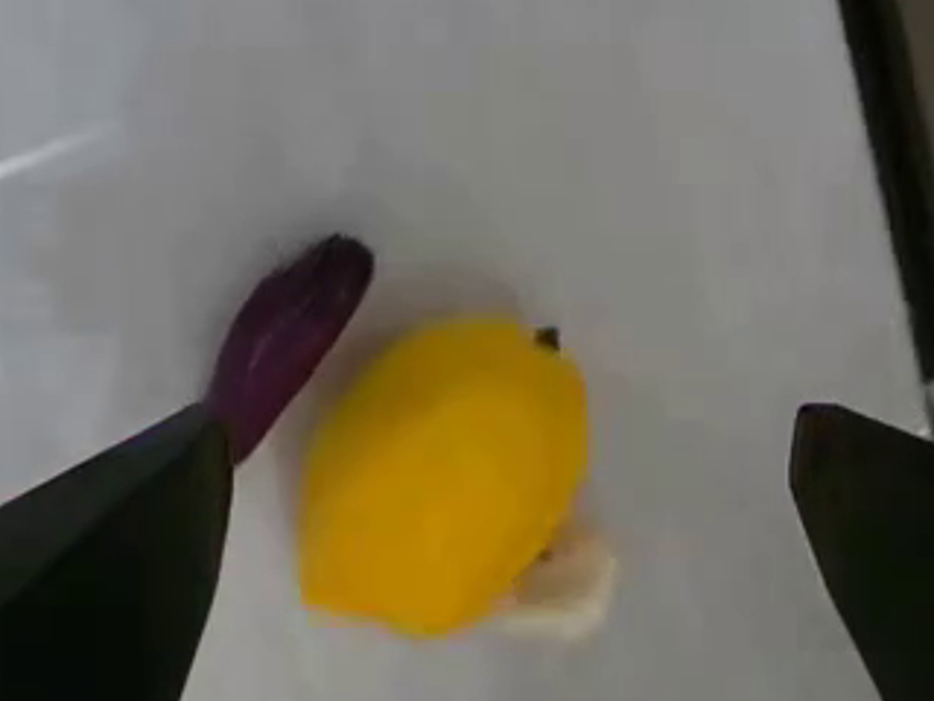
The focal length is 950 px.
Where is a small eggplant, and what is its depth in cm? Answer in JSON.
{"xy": [302, 302], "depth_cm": 18.3}
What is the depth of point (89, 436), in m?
0.20
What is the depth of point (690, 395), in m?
0.23
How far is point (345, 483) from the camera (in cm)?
17.9
